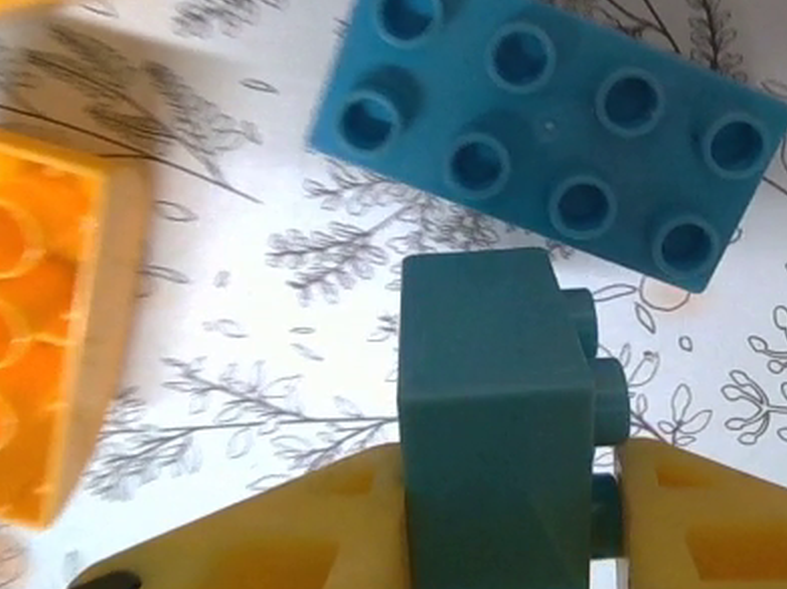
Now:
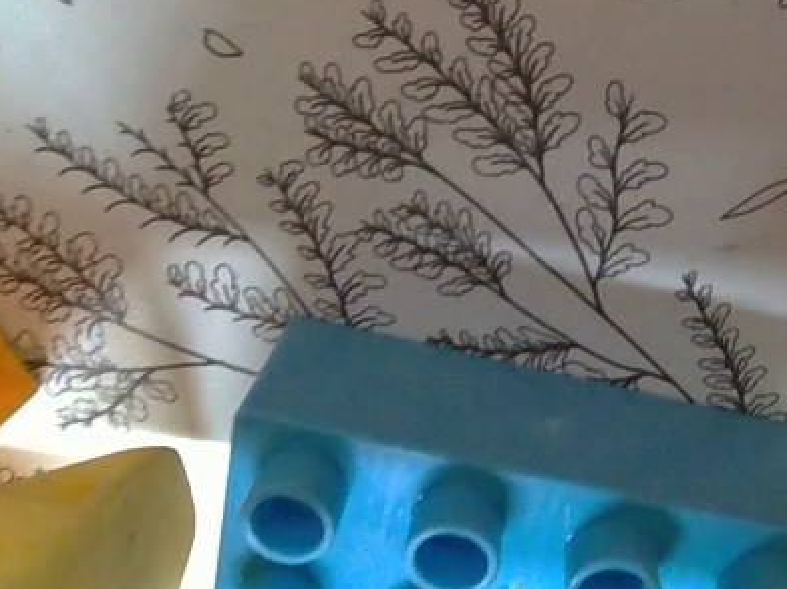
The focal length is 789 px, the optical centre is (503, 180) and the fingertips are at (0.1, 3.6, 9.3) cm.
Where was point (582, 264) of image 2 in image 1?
out of view
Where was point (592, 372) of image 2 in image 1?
[610, 19]
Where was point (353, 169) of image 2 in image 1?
out of view
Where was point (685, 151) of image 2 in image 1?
out of view
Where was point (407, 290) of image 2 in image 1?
out of view
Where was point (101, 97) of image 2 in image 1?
out of view
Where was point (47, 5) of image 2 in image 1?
out of view
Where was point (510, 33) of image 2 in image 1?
out of view
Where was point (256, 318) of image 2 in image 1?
out of view
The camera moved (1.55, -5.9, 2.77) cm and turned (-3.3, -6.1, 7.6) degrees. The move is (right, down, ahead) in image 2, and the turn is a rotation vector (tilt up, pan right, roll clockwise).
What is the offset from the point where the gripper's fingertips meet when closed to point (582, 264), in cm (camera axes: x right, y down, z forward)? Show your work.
Same point in image 1: out of view, so can't triangulate
Estimated depth ≈ 8.9 cm
Right of the camera = (x - centre x) * depth / focal length = (582 - 503) * 8.9 / 789 = 0.9 cm
Down from the camera = (y - centre y) * depth / focal length = (264 - 180) * 8.9 / 789 = 0.9 cm
Offset = (right, down, depth) - fingertips = (0.9, 0.9, 8.9) - (0.1, 3.6, 9.3) = (0.8, -2.7, -0.4) cm
If I closed now, would that point be between the fingertips? no
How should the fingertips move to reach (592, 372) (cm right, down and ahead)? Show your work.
Same point in image 1: (610, 19)
Lens distortion: small
With the camera's turn undone = (610, 19) rotated by (3.3, 6.1, -7.6) degrees = (673, -51)
Parallax in y = -51 - 372 = -423 px
Pixels from centre = -51 - 180 = -231 px
Depth = (focal length * move down - pixels from centre * move ahead) / parallax = (789 * (-5.9) - (-231) * 2.77) / (-423) = (-4655.1 - (-639.87)) / (-423) = -4015.23 / (-423) = 9.5 cm
Right of the camera = (x - centre x) * depth / focal length = (592 - 503) * 9.5 / 789 = 1.1 cm
Down from the camera = (y - centre y) * depth / focal length = (372 - 180) * 9.5 / 789 = 2.3 cm
Offset = (right, down, depth) - fingertips = (1.1, 2.3, 9.5) - (0.1, 3.6, 9.3) = (1.0, -1.3, 0.2) cm
If I closed now, would that point be between the fingertips? maybe
